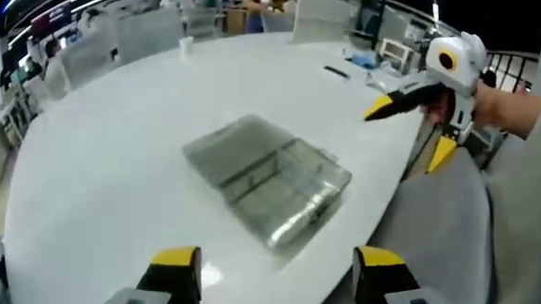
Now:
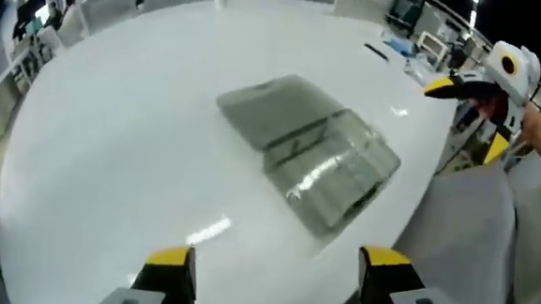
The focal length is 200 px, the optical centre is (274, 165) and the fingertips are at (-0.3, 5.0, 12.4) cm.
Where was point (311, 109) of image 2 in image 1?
[265, 144]
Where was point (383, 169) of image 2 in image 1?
[336, 186]
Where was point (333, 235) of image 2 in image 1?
[294, 252]
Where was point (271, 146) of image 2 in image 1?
[228, 183]
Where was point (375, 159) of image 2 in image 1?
[328, 180]
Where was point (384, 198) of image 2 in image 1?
[344, 212]
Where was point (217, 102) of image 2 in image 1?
[183, 151]
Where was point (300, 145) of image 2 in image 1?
[256, 179]
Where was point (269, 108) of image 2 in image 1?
[227, 150]
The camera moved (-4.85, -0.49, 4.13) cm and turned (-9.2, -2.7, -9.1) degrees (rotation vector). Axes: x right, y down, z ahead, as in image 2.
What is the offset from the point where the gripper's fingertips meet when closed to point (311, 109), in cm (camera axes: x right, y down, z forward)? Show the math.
In image 1: (265, 144)
Lens distortion: small
With the camera's turn undone = (265, 144) rotated by (9.2, 2.7, 9.1) degrees = (280, 110)
Shift in x = 280 - 311 = -31 px
Pixels from centre = 280 - 274 = 6 px
Depth = (focal length * move right - pixels from centre * move ahead) / shift = (200 * (-4.85) - 6 * 4.13) / (-31) = (-970 - 24.78) / (-31) = -994.78 / (-31) = 32.1 cm
Right of the camera: about 6.2 cm
Down from the camera: about -9.3 cm
Offset = (right, down, depth) - fingertips = (6.2, -9.3, 32.1) - (-0.3, 5.0, 12.4) = (6.5, -14.3, 19.7) cm
Is that point where the fingertips would close? no
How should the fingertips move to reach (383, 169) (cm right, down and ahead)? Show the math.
In image 1: (336, 186)
Lens distortion: too large to triangulate
Estimated depth: about 25.6 cm
Right of the camera: about 15.7 cm
Down from the camera: about 0.6 cm
Offset = (right, down, depth) - fingertips = (15.7, 0.6, 25.6) - (-0.3, 5.0, 12.4) = (16.0, -4.4, 13.2) cm
Is that point where the fingertips would close? no
